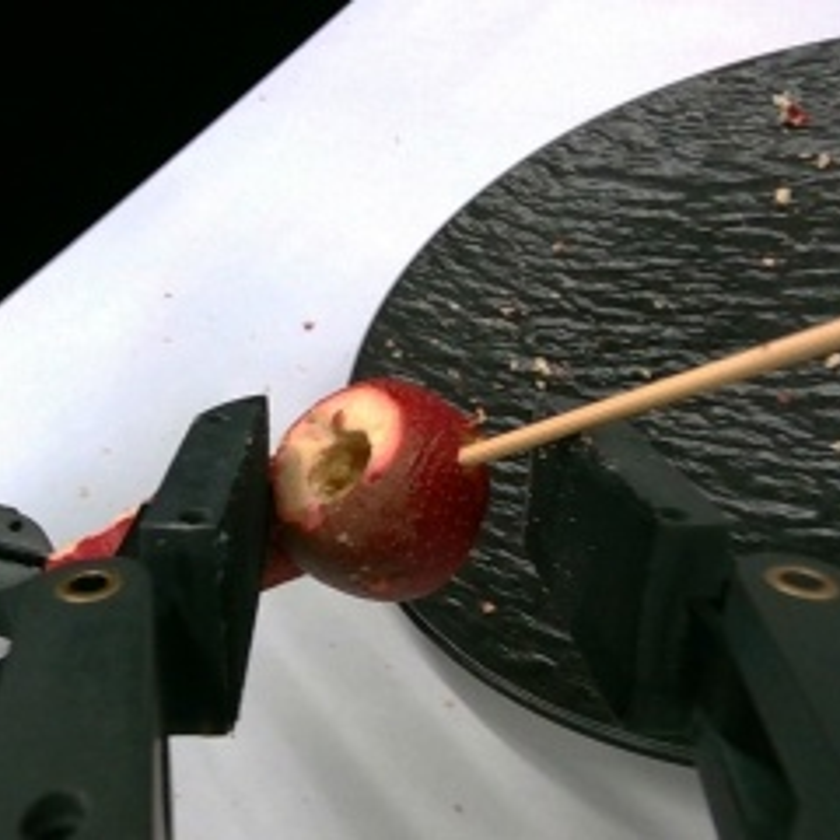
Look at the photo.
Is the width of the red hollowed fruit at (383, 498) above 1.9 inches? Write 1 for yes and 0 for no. 0
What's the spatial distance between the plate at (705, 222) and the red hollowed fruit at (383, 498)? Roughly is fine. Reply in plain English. Just about 7 inches.
